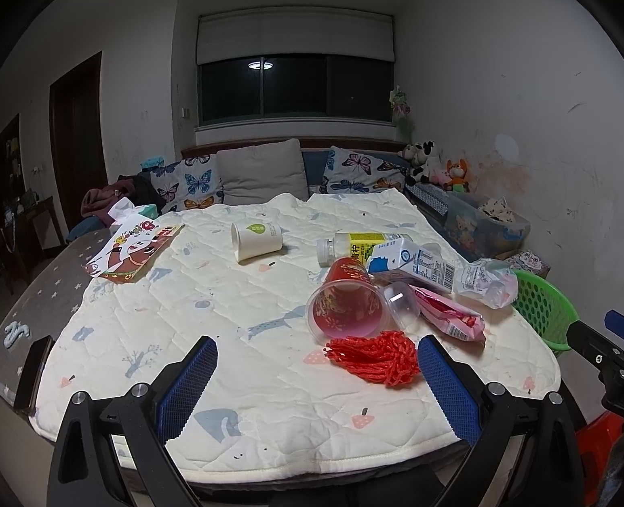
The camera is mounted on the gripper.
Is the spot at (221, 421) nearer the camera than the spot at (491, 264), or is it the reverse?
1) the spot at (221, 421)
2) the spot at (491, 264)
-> 1) the spot at (221, 421)
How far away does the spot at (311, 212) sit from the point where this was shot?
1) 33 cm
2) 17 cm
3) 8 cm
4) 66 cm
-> 4) 66 cm
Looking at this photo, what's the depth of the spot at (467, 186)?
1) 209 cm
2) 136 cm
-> 2) 136 cm
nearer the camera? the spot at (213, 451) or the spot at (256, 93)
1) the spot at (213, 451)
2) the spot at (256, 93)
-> 1) the spot at (213, 451)
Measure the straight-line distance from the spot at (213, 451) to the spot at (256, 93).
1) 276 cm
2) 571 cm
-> 1) 276 cm
